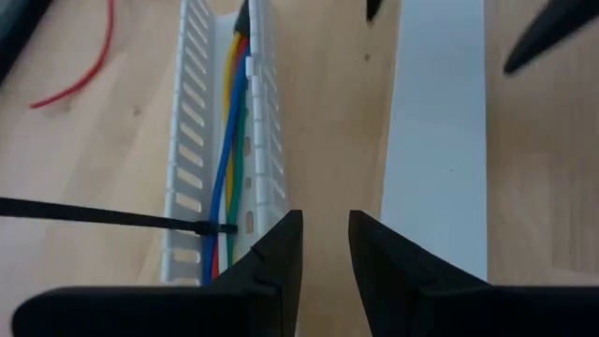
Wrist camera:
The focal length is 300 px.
**Question:** hmm, the white slotted duct at pixel (187, 122)... left of my hand or right? Use a full sentence.
**Answer:** In this image, the white slotted duct at pixel (187, 122) sits on the gripper's left.

**Question:** Where does the white slotted duct at pixel (187, 122) lie vertically with respect to the gripper's line of approach, according to the wrist camera? Measure in metres. Use a full sentence.
**Answer:** Measured in the wrist cam image, the white slotted duct at pixel (187, 122)'s vertical distance from the end effector's aim line is 0.019 meters up.

**Question:** tcp to the white slotted duct at pixel (187, 122) along the approach axis, how far
Measure in metres. Use a full sentence.
**Answer:** The along-axis distance from the fingertips to the white slotted duct at pixel (187, 122) works out to 0.094 meters.

